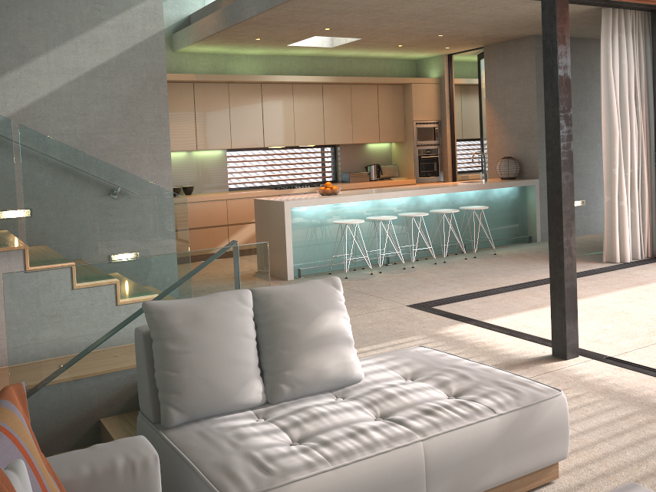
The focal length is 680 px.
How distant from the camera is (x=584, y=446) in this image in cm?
338

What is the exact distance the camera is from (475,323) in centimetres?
562

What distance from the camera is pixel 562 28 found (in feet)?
14.2

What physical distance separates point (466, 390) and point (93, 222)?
339cm

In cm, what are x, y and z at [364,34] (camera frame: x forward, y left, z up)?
(874, -49, 278)

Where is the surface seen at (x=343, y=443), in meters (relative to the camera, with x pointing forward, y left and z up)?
(2.53, -0.05, -0.71)

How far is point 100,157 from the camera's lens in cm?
652

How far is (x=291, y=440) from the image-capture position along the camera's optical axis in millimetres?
2645

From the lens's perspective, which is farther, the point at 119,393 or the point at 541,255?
the point at 541,255

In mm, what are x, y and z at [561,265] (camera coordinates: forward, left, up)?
(4560, -1543, -127)

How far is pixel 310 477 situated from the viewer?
7.70 feet

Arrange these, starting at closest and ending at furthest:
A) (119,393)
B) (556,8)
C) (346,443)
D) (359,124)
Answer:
(346,443) → (119,393) → (556,8) → (359,124)

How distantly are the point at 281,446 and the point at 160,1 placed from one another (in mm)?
5413

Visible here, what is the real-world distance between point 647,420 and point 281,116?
734cm

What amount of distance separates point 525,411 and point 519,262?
18.4 feet

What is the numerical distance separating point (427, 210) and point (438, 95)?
3135mm

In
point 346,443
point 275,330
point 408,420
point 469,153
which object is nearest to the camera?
point 346,443

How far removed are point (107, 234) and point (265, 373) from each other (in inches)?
112

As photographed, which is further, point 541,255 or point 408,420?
point 541,255

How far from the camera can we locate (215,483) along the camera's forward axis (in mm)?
2291

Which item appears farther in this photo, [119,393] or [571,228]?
[571,228]

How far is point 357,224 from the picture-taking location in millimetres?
7859

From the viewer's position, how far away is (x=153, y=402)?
2.85 metres
